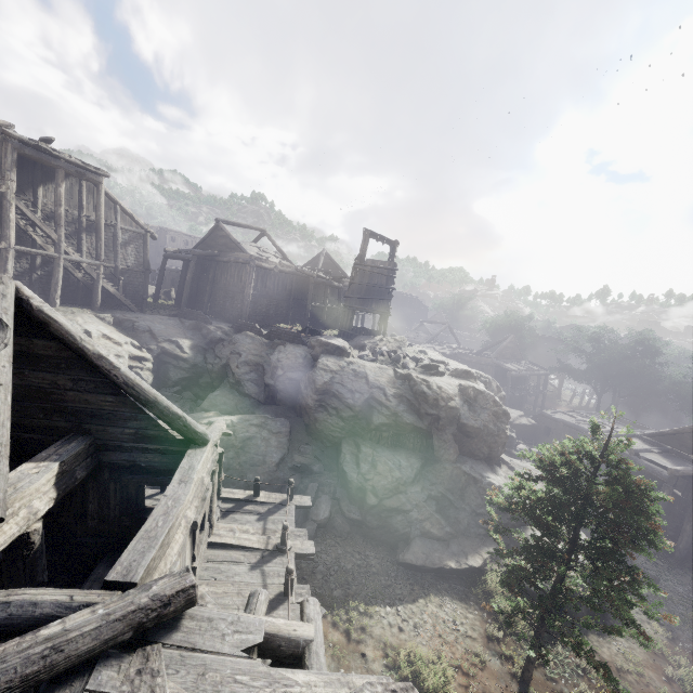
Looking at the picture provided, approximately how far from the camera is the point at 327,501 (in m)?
15.1

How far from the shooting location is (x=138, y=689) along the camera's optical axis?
3.28 meters

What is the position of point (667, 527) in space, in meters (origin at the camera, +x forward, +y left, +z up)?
(19.06, -17.66, -9.98)

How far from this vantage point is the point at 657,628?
13062 millimetres

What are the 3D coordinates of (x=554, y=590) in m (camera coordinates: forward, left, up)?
(9.86, -5.93, -6.95)

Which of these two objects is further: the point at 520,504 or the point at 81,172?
the point at 81,172

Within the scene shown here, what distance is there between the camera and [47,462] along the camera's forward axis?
6.51 metres

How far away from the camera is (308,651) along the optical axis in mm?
4340

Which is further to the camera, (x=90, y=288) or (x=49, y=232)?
(x=90, y=288)

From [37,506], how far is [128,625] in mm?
3965

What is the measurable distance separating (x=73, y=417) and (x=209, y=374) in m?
16.1

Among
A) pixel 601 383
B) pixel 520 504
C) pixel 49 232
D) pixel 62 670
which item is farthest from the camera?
pixel 601 383

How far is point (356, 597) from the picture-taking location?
11.7 m

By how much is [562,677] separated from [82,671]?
44.4 ft

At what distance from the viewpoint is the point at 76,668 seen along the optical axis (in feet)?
10.9

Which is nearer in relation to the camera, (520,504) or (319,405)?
(520,504)

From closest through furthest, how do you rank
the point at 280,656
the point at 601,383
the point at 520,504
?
the point at 280,656
the point at 520,504
the point at 601,383

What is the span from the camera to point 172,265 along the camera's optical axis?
60.1 metres

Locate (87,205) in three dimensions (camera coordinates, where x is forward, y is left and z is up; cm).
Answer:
(2295, 1718, 936)

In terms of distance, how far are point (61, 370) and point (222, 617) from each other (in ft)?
20.8

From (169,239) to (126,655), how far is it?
60008 millimetres

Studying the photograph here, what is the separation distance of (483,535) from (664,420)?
141 feet

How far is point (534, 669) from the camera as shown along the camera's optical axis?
1058 cm
